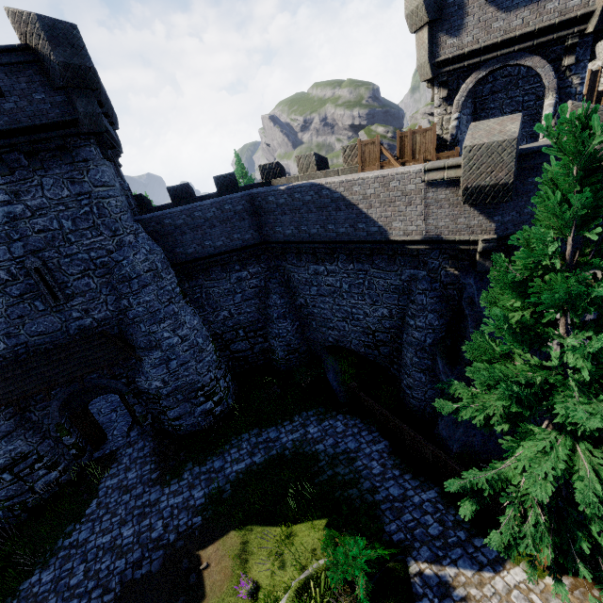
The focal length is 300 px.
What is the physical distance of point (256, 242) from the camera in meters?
16.1

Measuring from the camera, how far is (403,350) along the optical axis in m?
14.2

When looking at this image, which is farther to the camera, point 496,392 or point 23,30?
point 23,30

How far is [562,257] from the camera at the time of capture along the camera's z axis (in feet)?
20.7

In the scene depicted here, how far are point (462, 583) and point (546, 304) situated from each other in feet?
23.7

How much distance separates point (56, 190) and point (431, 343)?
52.8 feet

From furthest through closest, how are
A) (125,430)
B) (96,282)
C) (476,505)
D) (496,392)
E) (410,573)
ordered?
(125,430) > (96,282) > (410,573) > (476,505) > (496,392)

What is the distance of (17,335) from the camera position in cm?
1241

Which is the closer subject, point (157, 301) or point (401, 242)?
point (401, 242)

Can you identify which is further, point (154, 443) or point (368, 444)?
point (154, 443)

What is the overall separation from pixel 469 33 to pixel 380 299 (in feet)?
34.9

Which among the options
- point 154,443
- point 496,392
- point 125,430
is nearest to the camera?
point 496,392

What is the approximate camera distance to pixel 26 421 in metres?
13.6

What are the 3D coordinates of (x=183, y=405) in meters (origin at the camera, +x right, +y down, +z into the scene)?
(-6.12, 5.39, 15.61)

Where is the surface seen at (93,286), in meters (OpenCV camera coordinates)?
(-8.96, -0.63, 13.00)

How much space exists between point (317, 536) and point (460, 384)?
6453 millimetres

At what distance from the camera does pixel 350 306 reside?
1571 centimetres

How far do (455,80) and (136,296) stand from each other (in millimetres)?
16380

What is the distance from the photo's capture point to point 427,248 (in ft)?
38.3

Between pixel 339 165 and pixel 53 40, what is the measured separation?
7541 cm

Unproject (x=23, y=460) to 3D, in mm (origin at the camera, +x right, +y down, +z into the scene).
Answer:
(-12322, 7026, 13344)

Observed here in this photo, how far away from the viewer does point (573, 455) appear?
6.36m

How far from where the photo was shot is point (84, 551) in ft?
37.8
